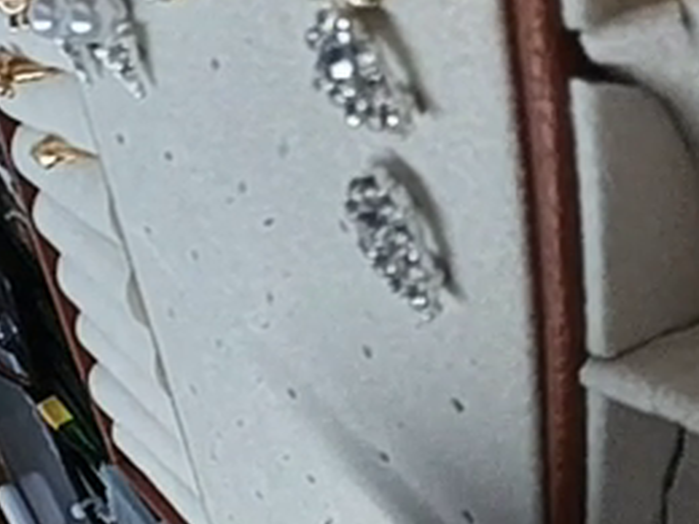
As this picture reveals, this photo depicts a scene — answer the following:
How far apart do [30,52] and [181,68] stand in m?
0.06

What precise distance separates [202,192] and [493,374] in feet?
0.16

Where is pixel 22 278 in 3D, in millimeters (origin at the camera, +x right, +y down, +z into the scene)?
(-123, 7, 332)

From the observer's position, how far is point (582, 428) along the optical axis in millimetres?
74

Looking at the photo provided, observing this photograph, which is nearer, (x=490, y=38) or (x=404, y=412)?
(x=490, y=38)

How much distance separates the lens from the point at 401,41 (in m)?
0.07

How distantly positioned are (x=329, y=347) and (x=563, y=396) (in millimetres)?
34

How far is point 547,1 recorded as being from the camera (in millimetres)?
57

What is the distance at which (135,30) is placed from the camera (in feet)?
0.35

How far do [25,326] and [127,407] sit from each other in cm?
16.6

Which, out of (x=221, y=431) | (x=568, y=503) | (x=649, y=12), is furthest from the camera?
(x=221, y=431)

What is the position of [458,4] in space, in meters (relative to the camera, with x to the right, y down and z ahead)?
(0.008, -0.018, 0.062)

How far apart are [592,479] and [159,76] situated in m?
0.07

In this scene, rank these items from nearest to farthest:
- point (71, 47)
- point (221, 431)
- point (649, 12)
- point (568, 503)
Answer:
point (649, 12), point (568, 503), point (71, 47), point (221, 431)

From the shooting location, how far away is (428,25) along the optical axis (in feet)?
0.21

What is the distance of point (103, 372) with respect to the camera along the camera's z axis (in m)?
0.20

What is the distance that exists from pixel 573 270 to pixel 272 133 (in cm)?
3.6

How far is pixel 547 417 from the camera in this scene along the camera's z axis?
0.07m

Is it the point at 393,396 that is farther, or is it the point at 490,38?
the point at 393,396

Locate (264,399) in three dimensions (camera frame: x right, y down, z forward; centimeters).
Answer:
(-1.1, 1.8, 12.2)

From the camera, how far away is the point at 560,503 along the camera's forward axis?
0.08 meters

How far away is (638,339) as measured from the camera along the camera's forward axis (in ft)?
0.23
